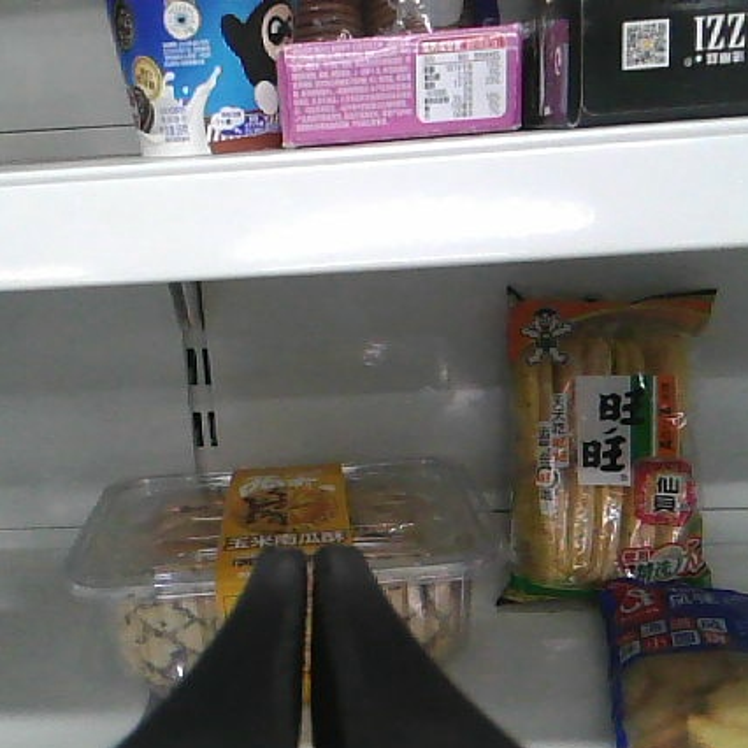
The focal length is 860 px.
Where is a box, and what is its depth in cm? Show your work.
Location: (453, 79)
Edge pixels: (279, 96), (521, 77)
Span in the image = √((521 - 279)² + (96 - 77)²) = 243 px
True span ≈ 8.5 cm
Depth = focal length × true span / span in the image = 860 × 8.5 / 243 = 30.1 cm
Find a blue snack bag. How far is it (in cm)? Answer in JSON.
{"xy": [741, 747], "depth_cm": 38.2}
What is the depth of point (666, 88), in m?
0.250
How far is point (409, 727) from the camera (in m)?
0.074
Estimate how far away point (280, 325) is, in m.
0.626
